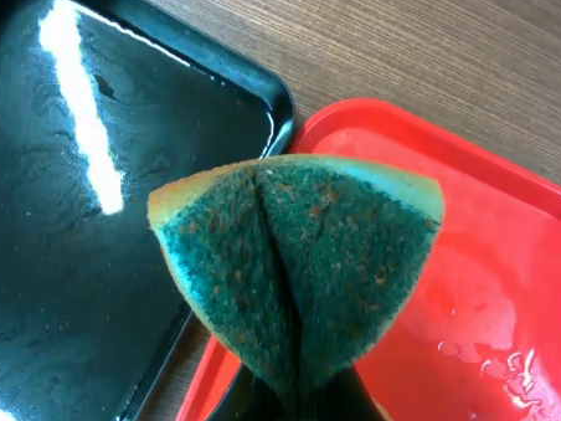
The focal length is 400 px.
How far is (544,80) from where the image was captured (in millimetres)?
269

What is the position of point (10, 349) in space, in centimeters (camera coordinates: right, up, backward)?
(-14.9, -7.7, -22.8)

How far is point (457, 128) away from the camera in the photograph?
26.1 centimetres

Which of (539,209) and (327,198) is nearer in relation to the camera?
(327,198)

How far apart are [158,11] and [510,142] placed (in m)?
0.23

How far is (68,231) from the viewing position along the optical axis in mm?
233

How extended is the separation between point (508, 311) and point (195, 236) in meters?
0.26

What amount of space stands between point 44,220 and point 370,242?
0.22 meters

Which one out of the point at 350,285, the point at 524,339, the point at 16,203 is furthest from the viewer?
the point at 524,339

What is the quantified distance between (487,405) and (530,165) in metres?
0.16

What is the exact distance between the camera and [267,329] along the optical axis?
0.234 ft

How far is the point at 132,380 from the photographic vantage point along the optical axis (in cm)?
23.3

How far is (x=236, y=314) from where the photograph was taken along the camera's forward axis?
6.8 centimetres

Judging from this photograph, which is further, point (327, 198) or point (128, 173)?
point (128, 173)

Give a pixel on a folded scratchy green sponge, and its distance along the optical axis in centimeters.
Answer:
(299, 271), 7.8 centimeters

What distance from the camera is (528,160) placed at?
26.7cm

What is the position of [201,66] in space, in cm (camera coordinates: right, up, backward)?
(-4.6, 8.5, -24.0)

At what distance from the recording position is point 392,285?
0.226 ft
